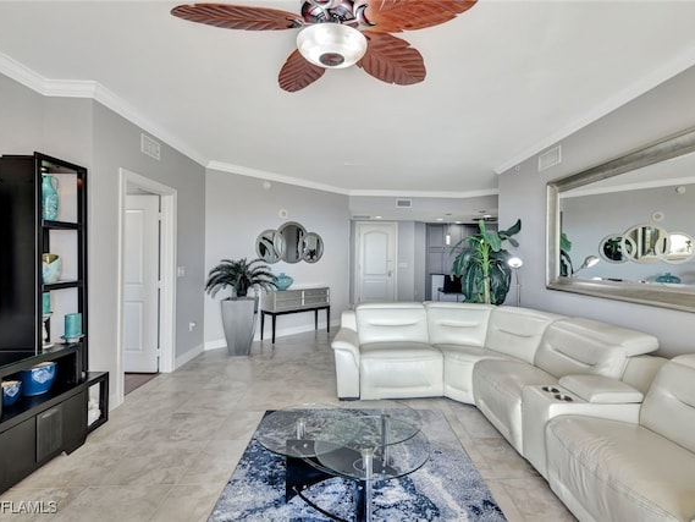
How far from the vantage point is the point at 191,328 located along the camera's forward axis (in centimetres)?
463

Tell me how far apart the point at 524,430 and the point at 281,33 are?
2.80 m

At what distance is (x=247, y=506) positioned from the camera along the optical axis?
1.90 m

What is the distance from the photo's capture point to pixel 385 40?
1646 millimetres

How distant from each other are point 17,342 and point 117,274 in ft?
2.92

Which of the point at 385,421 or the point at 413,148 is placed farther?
the point at 413,148

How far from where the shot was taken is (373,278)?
857cm

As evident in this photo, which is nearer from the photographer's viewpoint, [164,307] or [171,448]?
[171,448]

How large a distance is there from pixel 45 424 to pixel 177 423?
85 centimetres

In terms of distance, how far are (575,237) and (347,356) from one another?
2339mm

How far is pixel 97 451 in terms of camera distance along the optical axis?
2459 millimetres

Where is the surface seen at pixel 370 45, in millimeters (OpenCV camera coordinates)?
(112, -1011, 1690)

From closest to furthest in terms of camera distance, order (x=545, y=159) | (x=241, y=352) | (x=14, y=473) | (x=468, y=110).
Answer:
(x=14, y=473) < (x=468, y=110) < (x=545, y=159) < (x=241, y=352)

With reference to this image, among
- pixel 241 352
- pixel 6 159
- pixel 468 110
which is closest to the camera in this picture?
pixel 6 159

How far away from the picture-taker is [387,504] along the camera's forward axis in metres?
1.88

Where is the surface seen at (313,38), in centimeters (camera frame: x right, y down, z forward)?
(-14, -96, 156)

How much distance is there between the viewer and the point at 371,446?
1903mm

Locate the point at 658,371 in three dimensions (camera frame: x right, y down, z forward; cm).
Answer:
(169, 59, 187)

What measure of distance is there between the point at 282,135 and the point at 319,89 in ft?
3.86

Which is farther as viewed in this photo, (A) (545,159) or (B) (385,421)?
(A) (545,159)

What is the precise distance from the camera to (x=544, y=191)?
12.3 ft

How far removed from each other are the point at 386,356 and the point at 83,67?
318 cm

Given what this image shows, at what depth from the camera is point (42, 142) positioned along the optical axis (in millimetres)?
2860
